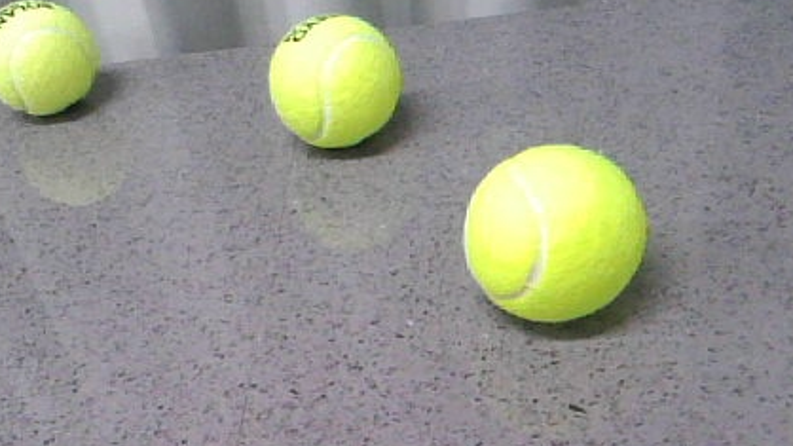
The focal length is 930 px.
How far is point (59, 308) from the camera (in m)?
0.424
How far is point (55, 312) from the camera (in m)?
0.422
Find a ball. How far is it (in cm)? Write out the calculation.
Location: (556, 217)
Endpoints: (465, 233), (647, 233)
Apparent size = 647 - 465 = 182 px
Physical size ~ 6.6 cm
Distance from the camera = focal length * physical size / apparent size = 930 * 6.6 / 182 = 33.7 cm
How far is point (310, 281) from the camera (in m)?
0.413
